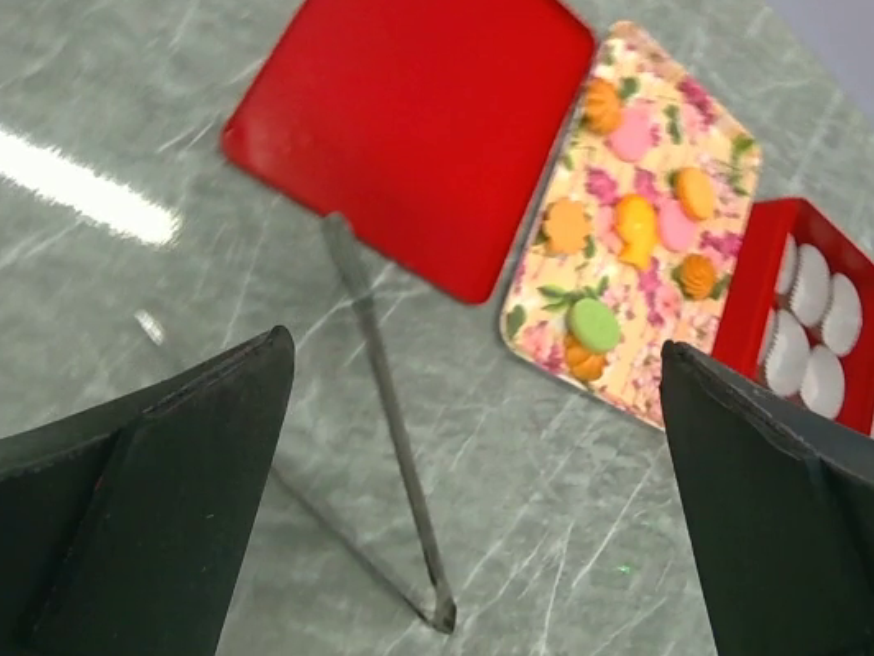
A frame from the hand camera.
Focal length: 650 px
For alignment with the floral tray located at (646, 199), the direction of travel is right.
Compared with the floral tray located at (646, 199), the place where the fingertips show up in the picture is lower.
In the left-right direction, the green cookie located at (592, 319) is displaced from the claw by 7.2 cm right.
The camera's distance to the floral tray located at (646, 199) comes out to 54.3 cm.
